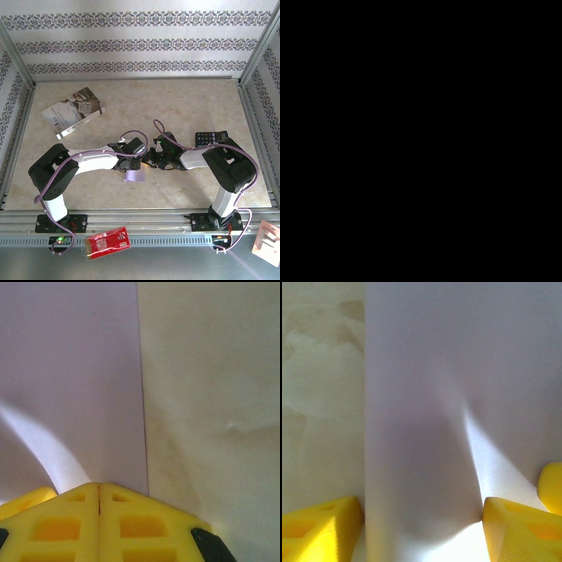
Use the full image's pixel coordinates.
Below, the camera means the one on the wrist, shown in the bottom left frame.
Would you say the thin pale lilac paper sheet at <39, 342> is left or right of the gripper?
left
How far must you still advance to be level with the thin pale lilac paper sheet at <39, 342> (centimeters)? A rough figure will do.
approximately 2 cm
